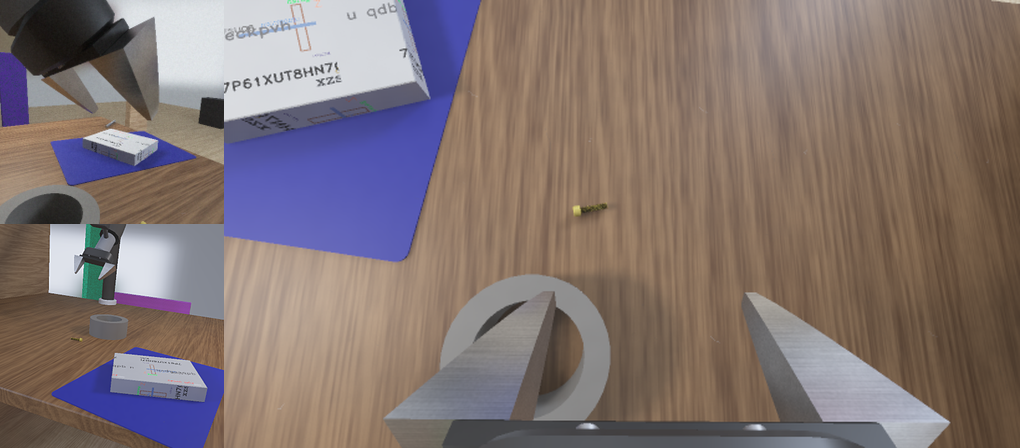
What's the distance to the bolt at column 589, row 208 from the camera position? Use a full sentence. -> The camera is separated from the bolt at column 589, row 208 by 11.3 in.
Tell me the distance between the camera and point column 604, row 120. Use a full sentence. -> The distance from the camera to point column 604, row 120 comes out to 12.3 in.
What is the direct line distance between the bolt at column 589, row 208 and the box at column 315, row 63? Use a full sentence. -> From the bolt at column 589, row 208 to the box at column 315, row 63 it is 9.6 in.
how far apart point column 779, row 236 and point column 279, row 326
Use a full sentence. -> The actual distance between point column 779, row 236 and point column 279, row 326 is close to 16.5 in.
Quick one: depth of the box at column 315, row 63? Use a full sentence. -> The box at column 315, row 63 lies at roughly 10.1 in from the camera.
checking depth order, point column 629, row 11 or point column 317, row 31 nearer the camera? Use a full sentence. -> Between point column 629, row 11 and point column 317, row 31, the one that comes first in depth is point column 317, row 31.
